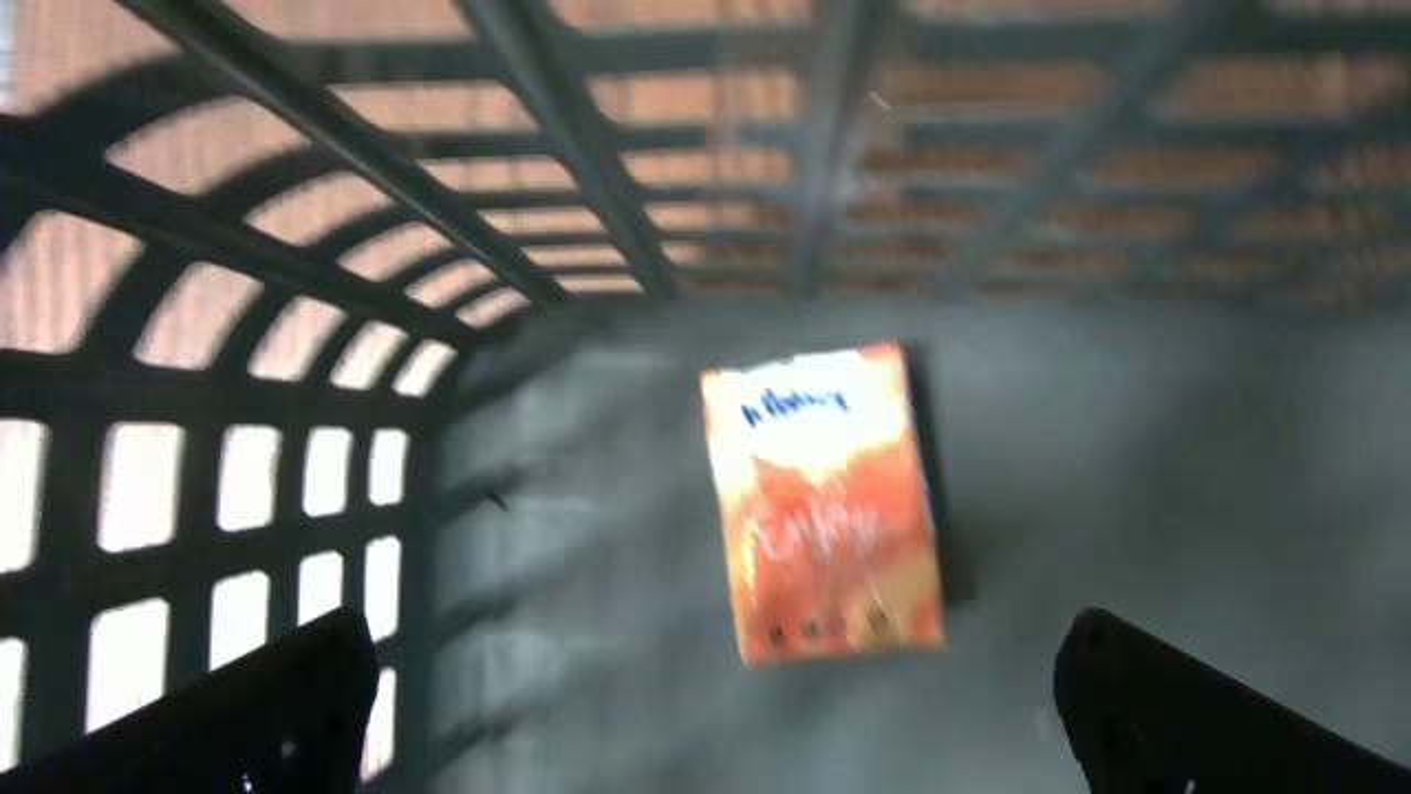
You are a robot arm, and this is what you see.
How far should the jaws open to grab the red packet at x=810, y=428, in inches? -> 2 in.
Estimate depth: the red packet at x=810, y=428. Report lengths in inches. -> 7 in.
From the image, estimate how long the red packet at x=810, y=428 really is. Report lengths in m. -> 0.07 m.
